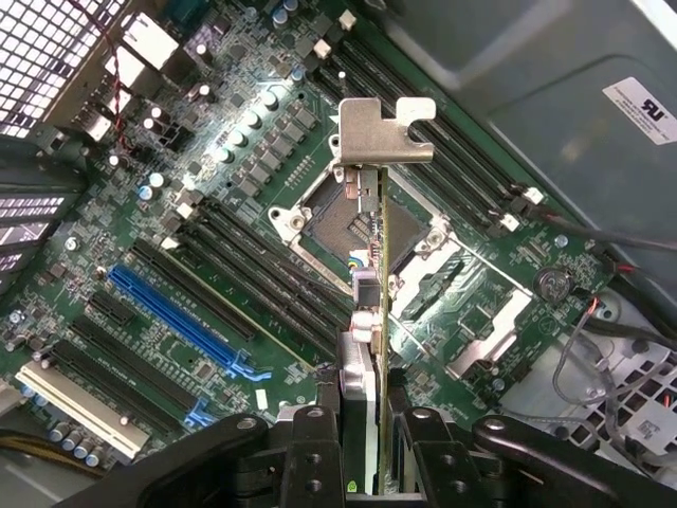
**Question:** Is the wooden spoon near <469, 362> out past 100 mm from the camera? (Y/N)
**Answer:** No wooden spoon visible.

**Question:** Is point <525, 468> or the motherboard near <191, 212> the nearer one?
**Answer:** Point <525, 468>.

